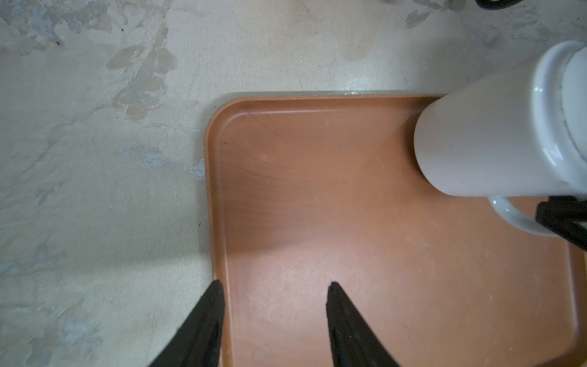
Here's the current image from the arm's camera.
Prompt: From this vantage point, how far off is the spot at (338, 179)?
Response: 0.179 meters

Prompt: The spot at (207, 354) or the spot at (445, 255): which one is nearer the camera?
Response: the spot at (207, 354)

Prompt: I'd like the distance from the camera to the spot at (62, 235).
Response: 0.143 meters

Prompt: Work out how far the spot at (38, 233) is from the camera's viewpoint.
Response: 0.140 meters

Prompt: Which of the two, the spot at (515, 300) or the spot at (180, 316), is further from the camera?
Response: the spot at (515, 300)

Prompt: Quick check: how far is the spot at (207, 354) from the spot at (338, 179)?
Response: 0.142 meters

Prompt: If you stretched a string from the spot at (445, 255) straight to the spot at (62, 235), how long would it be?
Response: 0.315 meters

